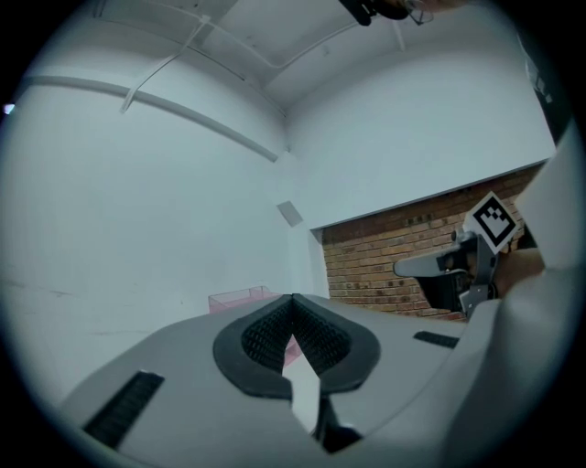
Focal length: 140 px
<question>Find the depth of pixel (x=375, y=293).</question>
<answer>The depth of pixel (x=375, y=293) is 86 cm.</answer>
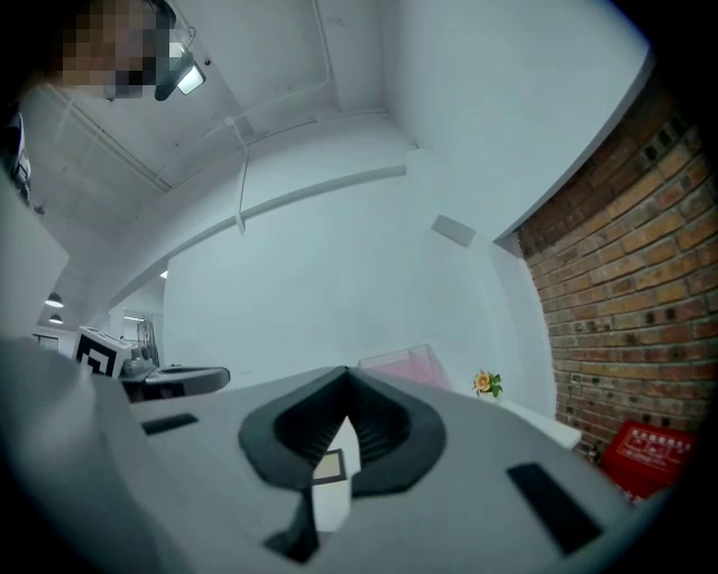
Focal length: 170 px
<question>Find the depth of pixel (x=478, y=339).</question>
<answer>The depth of pixel (x=478, y=339) is 72 cm.</answer>
